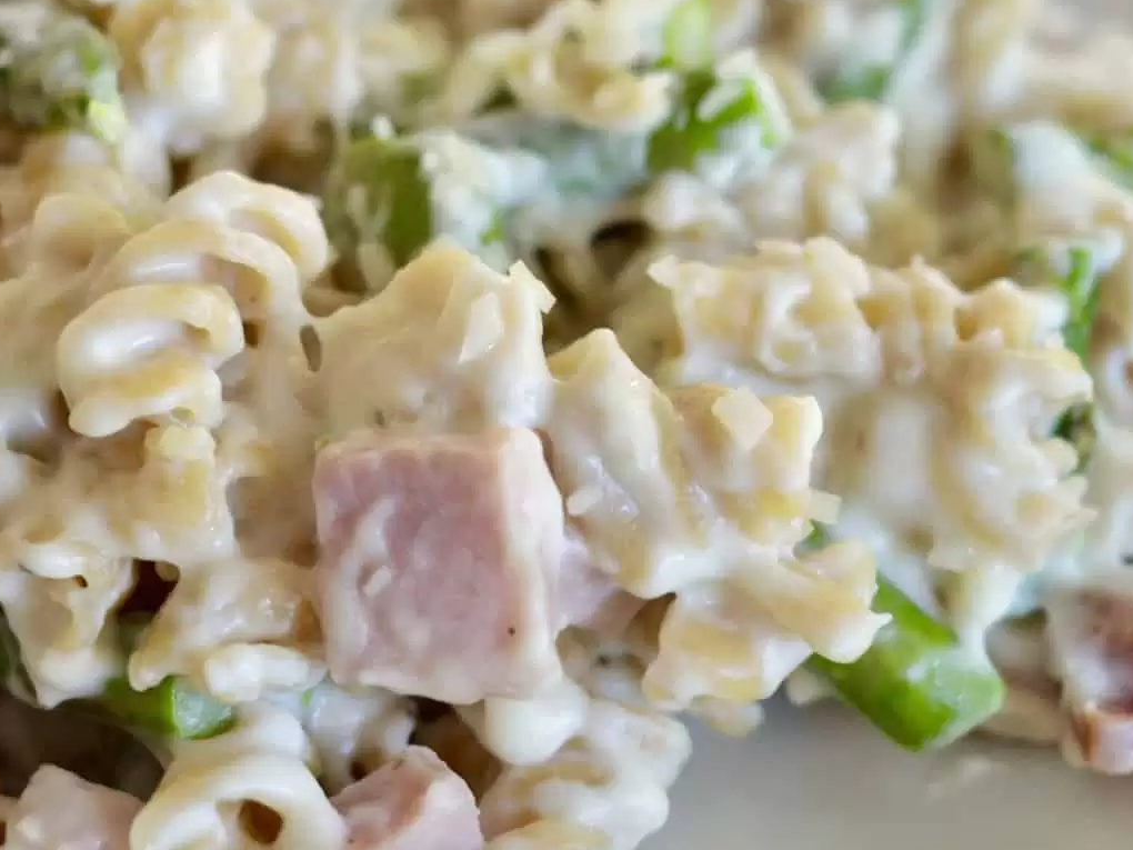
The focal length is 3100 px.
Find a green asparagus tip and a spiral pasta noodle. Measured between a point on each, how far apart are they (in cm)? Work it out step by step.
Green asparagus tip: pixel (915, 678), depth ≈ 18.6 cm
Spiral pasta noodle: pixel (570, 846), depth ≈ 17.8 cm
Offset across the image ≈ 2.2 cm
Depth offset = 18.6 − 17.8 = 0.8 cm
Total distance = √(offset across the image² + depth offset²) = √(2.2² + 0.8²) = 2.3 cm
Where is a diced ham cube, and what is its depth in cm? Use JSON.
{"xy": [440, 563], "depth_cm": 17.2}
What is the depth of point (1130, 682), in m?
0.189
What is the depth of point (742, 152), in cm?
20.0
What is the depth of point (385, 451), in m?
0.172
